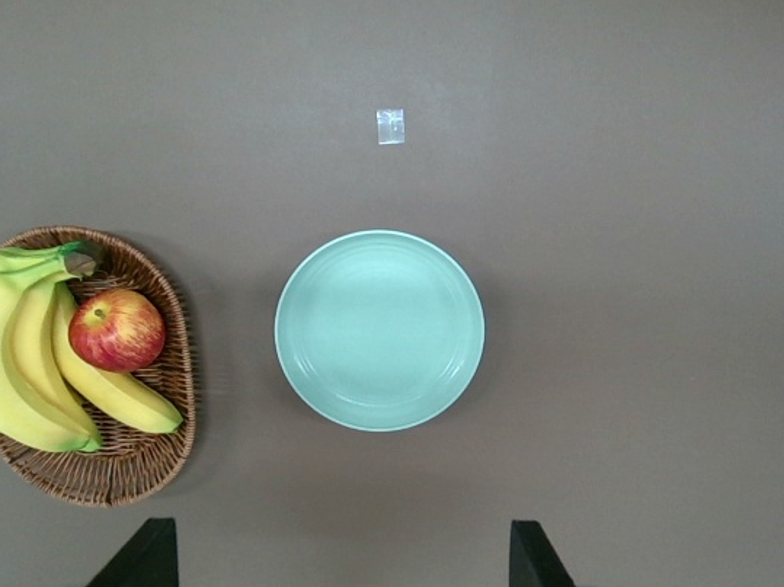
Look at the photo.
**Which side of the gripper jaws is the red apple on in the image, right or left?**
left

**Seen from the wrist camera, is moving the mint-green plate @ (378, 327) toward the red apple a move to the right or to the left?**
left

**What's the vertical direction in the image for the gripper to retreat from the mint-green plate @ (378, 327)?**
down

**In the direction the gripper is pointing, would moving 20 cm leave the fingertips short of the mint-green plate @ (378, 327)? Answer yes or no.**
yes

